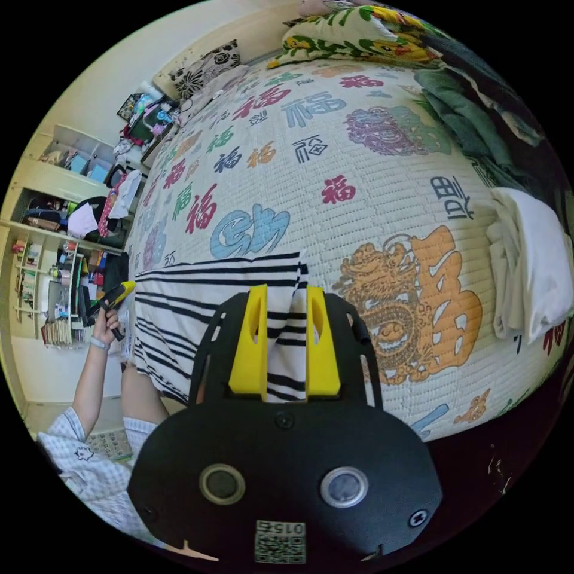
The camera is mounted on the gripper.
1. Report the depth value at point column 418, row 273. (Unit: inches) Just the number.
4.5
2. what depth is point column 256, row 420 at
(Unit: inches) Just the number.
1.7
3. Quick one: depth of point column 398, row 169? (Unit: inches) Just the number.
4.9
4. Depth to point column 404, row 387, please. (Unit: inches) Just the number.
4.2
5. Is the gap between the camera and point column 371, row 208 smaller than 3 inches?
No.
